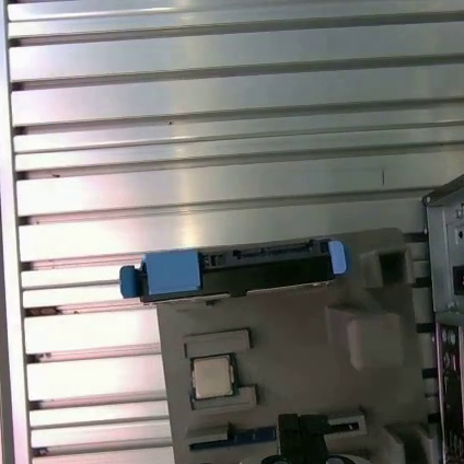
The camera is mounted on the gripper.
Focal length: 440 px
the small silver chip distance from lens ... 35.7 centimeters
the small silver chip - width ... 3.2 centimeters
